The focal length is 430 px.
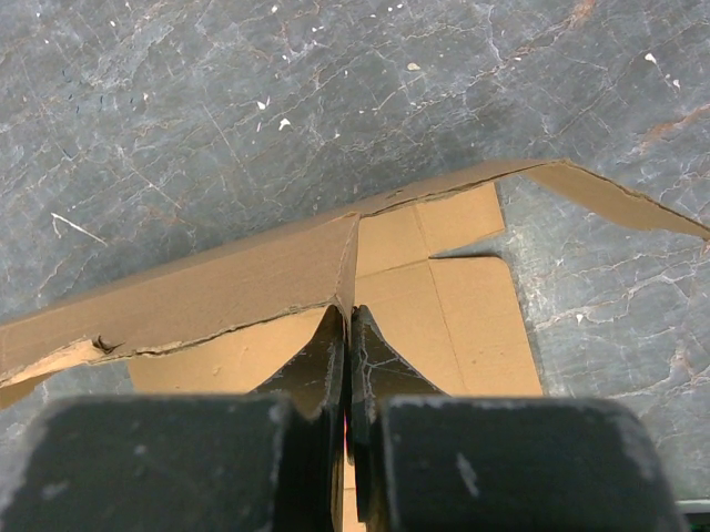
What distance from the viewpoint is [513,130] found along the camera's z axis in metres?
0.317

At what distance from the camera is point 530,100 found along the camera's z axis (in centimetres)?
31.2

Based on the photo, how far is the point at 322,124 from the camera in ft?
1.142

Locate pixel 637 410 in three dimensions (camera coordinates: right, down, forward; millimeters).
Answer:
(214, 108, 324)

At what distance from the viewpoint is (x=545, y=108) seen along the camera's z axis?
0.311m

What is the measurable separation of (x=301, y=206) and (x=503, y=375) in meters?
0.212

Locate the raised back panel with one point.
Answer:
(223,288)

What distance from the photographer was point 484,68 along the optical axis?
316 mm

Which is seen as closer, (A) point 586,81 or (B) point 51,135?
(A) point 586,81

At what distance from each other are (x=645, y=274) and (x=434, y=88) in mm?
206

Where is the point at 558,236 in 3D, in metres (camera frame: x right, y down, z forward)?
(0.151, -0.023, 0.320)

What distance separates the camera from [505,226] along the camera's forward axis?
328mm

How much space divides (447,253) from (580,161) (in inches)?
4.56

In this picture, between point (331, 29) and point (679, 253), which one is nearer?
point (679, 253)

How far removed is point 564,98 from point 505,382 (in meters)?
0.218

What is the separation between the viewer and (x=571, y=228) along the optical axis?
318mm

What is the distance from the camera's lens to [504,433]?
0.108ft
